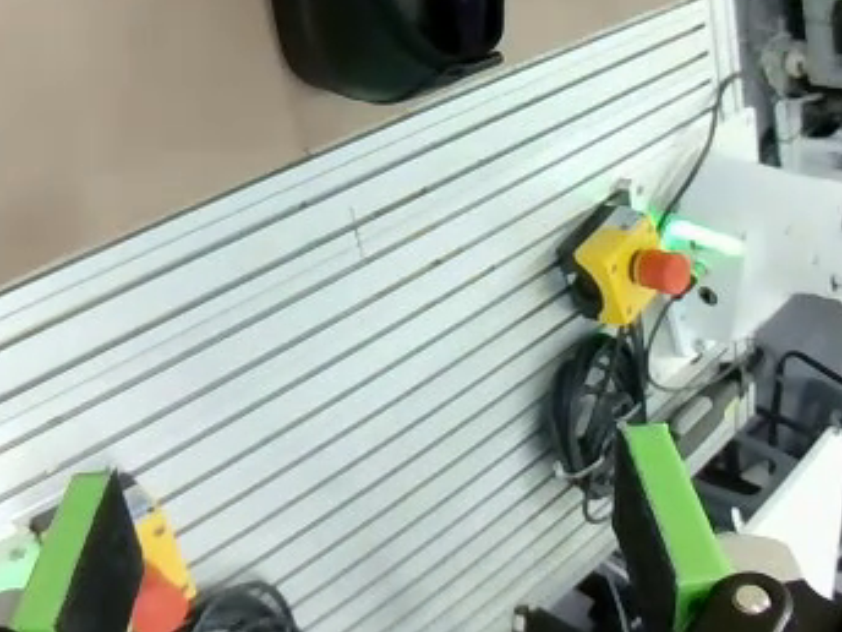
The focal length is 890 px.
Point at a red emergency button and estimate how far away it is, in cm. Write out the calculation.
Position in the image: (664, 273)
Opposite edges: (631, 267), (692, 277)
Size in the image = √((692 − 631)² + (277 − 267)²) = 62 px
Real size ≈ 5.3 cm
Distance = focal length × real size / size in the image = 890 × 5.3 / 62 = 76.1 cm
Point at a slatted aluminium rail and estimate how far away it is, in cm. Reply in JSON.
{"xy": [316, 353], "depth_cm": 63.3}
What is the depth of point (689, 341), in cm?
87.8
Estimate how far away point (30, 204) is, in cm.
35.2
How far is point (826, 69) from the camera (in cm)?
242.1
